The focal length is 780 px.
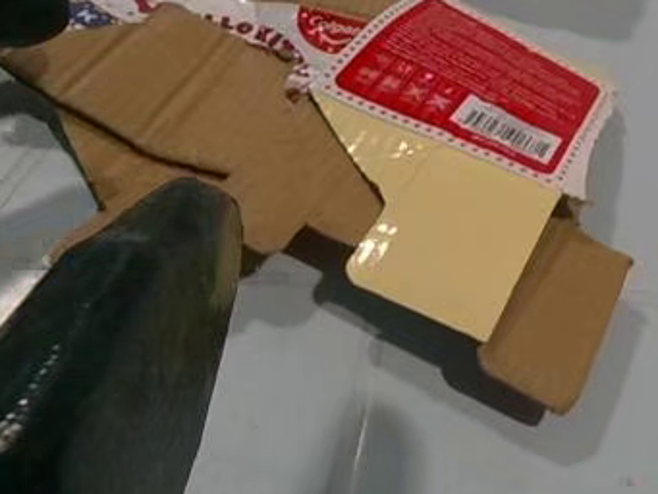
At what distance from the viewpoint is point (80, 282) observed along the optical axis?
0.074 meters

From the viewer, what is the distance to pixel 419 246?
0.202 meters

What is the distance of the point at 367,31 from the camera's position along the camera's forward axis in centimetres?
25.4

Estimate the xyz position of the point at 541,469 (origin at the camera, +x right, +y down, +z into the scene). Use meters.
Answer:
(0.049, 0.052, 0.181)

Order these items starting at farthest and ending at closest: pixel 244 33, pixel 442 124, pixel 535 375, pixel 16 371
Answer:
pixel 244 33
pixel 442 124
pixel 535 375
pixel 16 371

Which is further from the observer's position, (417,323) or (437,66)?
(437,66)

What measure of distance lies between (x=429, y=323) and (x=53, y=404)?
0.499ft

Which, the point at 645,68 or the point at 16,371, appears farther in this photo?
the point at 645,68

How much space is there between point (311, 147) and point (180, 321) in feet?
0.484

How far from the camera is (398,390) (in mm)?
193

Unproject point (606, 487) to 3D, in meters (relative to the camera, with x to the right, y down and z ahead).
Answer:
(0.064, 0.056, 0.179)

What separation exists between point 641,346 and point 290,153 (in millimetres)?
112

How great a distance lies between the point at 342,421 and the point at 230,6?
0.562 ft

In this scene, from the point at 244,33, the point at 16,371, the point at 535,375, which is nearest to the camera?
the point at 16,371

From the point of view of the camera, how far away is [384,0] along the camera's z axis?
280mm

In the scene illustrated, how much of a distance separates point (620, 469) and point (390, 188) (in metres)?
0.092

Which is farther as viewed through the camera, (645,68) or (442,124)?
(645,68)

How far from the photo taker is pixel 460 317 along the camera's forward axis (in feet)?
0.625

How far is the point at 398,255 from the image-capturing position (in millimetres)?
201

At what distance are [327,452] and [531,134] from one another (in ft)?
0.377

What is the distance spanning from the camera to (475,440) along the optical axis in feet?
0.608

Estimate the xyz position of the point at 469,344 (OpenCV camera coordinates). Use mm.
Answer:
(37, 25, 205)

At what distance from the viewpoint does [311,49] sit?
0.274 metres
